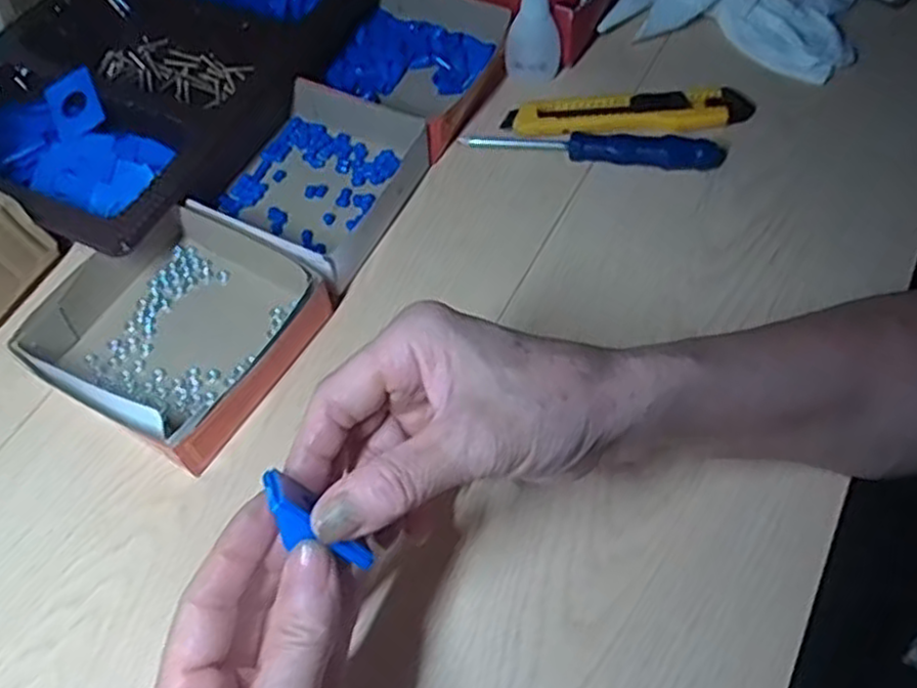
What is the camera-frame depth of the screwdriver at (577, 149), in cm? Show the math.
Opposite edges: (463, 144), (727, 153)
Actual size across the view ≈ 16.4 cm
Size in pixels = √((727 - 463)² + (153 - 144)²) = 264 px
Focal length ≈ 770 px
Depth = focal length · actual size / size in pixels = 770 · 16.4 / 264 = 47.8 cm
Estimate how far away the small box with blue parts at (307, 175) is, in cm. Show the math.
Opposite edges: (377, 104), (281, 250)
Actual size across the view ≈ 10.6 cm
Size in pixels = √((377 - 281)² + (250 - 104)²) = 175 px
Depth = focal length · actual size / size in pixels = 770 · 10.6 / 175 = 46.6 cm
